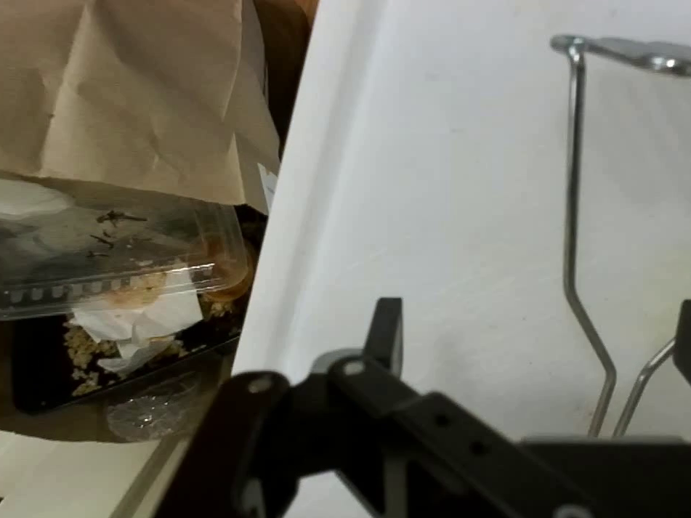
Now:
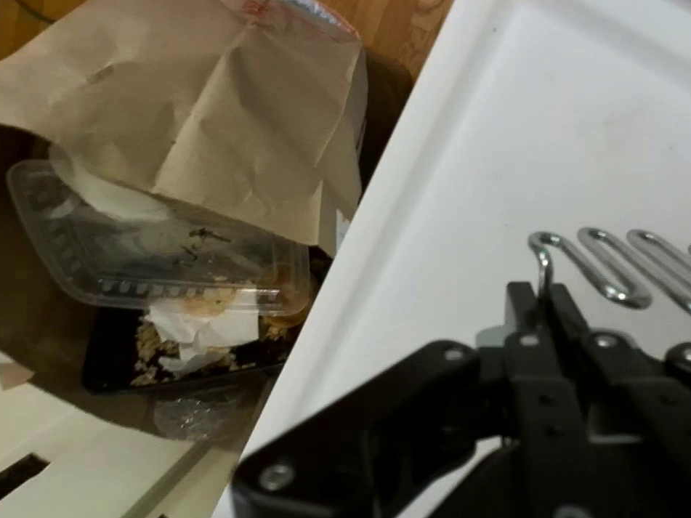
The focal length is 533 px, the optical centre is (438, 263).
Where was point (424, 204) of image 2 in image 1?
[363, 121]
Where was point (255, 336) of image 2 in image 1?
[198, 316]
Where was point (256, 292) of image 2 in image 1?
[189, 270]
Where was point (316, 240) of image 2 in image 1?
[243, 197]
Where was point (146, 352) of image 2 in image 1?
[81, 359]
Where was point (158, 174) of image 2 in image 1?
[41, 155]
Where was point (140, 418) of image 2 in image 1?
[94, 428]
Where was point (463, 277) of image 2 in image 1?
[421, 196]
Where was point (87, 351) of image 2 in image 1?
[12, 371]
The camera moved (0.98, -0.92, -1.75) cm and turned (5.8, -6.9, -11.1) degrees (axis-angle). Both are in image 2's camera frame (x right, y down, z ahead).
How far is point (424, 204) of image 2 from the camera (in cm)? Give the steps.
Match in image 1: (363, 121)
Lens distortion: small
Without the rotation = (363, 121) rotated by (-5.8, 6.9, 11.1) degrees = (451, 173)
Shift in y = 173 - 204 = -31 px
Pixels from centre = 173 - 263 = -90 px
Depth = (focal length * move down - pixels from centre * move ahead) / shift = (533 * (-0.92) - (-90) * (-1.75)) / (-31) = (-490.36 - 157.5) / (-31) = -647.86 / (-31) = 20.9 cm
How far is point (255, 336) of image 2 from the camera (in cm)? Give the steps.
Match in image 1: (198, 316)
Lens distortion: small
Without the rotation = (198, 316) rotated by (-5.8, 6.9, 11.1) degrees = (259, 327)
Shift in y = 327 - 336 = -9 px, too small to triangulate
Depth: about 49.1 cm
